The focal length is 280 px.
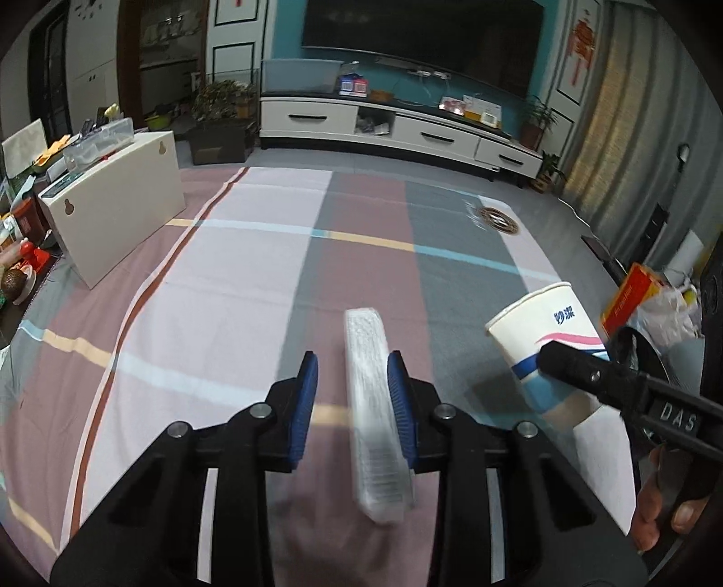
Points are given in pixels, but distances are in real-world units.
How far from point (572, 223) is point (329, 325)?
2.337 meters

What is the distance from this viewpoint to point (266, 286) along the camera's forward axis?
0.840ft

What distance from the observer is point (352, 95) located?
1409 mm

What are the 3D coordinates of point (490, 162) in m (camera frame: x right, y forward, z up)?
(1.002, 1.652, 0.916)

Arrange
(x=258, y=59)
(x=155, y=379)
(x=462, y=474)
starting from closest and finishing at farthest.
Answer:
(x=462, y=474), (x=155, y=379), (x=258, y=59)

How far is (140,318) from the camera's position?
0.677 ft

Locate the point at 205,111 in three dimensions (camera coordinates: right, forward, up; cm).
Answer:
(-95.5, 137.3, 118.6)

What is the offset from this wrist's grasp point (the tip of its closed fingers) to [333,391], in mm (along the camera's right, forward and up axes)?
(-12, 64, -40)

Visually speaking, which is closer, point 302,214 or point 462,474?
point 462,474

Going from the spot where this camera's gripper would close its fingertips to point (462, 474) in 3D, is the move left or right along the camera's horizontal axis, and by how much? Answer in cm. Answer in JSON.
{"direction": "right", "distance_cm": 2.7}

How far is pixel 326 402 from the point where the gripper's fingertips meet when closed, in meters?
0.076

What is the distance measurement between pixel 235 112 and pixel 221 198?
1.633 meters

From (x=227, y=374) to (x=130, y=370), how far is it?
0.303 ft

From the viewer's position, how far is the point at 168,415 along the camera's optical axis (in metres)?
0.157

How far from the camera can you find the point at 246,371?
0.640ft

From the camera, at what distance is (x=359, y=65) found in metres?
1.417

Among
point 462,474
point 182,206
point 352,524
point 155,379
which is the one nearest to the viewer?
point 462,474

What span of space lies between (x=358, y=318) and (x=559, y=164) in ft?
9.141

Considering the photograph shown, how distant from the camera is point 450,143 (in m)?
1.576

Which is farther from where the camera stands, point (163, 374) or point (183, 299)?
point (183, 299)

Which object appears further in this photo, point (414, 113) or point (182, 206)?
point (414, 113)

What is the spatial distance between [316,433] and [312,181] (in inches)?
14.50

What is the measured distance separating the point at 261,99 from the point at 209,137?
0.393 meters

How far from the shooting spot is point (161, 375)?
177 millimetres

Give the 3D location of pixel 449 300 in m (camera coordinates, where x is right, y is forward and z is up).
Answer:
(0.103, 0.274, -0.010)

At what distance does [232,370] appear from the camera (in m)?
0.194

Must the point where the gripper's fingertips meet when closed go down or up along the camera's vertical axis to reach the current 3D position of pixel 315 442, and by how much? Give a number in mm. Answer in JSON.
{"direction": "down", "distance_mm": 68}
